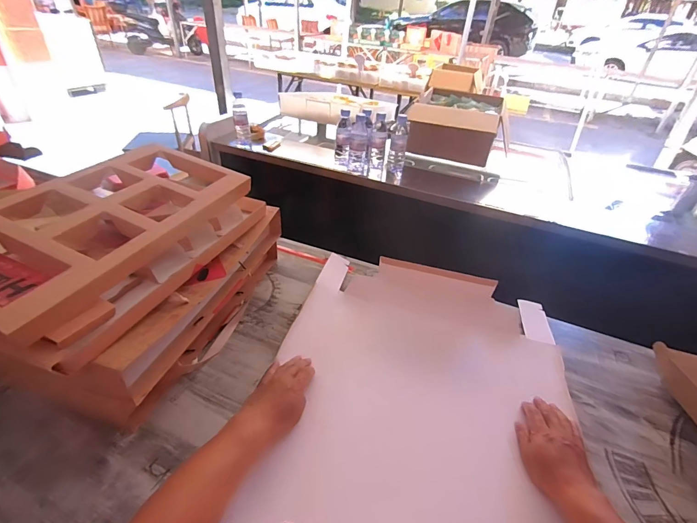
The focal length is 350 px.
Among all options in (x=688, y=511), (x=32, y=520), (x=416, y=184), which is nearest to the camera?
(x=32, y=520)

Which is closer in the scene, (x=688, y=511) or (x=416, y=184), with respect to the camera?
(x=688, y=511)

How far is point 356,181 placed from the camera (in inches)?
50.77

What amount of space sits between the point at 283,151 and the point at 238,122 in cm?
19.9

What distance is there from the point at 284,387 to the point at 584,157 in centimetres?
205.2

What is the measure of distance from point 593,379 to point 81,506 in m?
0.861

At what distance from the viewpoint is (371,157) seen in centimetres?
123.4

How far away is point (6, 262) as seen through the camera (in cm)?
51.5

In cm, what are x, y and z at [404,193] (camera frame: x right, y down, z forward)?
(19.1, -23.5, 122.1)

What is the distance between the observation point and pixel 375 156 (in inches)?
48.60

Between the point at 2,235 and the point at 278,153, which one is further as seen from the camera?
the point at 278,153

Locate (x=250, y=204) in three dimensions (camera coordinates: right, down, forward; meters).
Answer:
(-0.219, -0.128, 0.784)

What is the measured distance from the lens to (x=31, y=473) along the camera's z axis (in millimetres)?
495

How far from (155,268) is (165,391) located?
0.684 feet

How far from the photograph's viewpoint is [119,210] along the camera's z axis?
58.2 cm

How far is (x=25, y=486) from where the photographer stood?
481mm

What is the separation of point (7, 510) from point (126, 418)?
6.10 inches

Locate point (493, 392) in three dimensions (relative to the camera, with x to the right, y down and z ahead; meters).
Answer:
(0.288, 0.260, 0.704)

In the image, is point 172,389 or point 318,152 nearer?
point 172,389

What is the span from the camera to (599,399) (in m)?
0.654

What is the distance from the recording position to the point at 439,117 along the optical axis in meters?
1.230

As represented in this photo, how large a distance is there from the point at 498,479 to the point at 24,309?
737 millimetres

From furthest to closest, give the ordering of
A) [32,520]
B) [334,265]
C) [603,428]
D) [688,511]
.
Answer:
[334,265]
[603,428]
[688,511]
[32,520]
